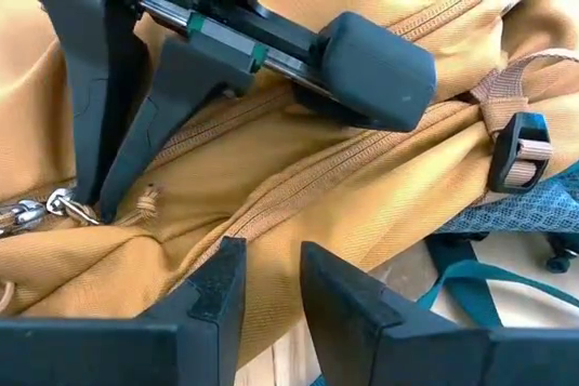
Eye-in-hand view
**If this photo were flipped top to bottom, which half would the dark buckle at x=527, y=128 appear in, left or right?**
Right.

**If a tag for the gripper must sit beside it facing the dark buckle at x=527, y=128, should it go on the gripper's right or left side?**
Right.

